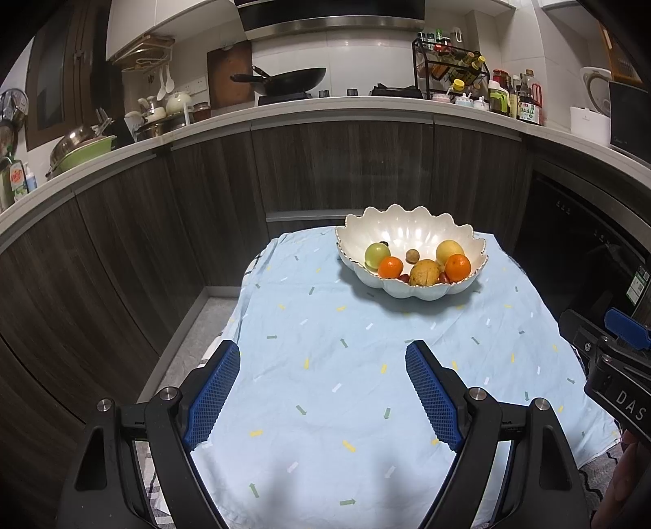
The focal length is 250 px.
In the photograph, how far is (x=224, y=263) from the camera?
102.7cm

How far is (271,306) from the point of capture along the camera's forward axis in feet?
1.283

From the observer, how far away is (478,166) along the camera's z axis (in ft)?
2.192

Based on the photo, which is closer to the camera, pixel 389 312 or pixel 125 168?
pixel 389 312

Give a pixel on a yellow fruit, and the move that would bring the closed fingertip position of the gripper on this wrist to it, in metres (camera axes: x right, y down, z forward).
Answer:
(449,250), offset (0.228, -0.082, 0.275)

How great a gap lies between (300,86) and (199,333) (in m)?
1.123

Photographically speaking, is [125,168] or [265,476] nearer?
[265,476]

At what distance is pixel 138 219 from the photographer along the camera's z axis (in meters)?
0.665

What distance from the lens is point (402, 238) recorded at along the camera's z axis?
0.526 meters

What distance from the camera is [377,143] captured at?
68.6 cm

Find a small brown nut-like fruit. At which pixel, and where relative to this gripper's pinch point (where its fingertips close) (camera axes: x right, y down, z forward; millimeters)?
[412, 256], offset (170, -74, 320)

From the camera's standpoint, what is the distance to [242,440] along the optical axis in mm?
217

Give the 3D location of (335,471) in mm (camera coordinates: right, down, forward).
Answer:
(13, 189, 189)

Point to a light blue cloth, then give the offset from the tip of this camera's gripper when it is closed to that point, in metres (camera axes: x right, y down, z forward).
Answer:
[366, 366], offset (0.055, 0.077, 0.165)

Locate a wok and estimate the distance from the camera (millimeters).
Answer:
(284, 77), 717 millimeters

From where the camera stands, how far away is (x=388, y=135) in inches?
26.20

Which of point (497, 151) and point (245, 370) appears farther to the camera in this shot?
point (497, 151)

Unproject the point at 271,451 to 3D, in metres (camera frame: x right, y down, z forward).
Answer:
(-0.053, 0.180, 0.208)

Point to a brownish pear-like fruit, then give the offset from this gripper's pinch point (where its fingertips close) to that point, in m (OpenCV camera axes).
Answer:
(424, 272), offset (0.165, -0.042, 0.251)

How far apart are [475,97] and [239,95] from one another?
1.162m

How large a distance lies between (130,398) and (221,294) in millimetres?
667

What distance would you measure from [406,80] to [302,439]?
143.1cm

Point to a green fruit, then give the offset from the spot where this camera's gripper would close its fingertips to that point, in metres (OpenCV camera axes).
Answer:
[377, 254], offset (0.096, -0.075, 0.299)
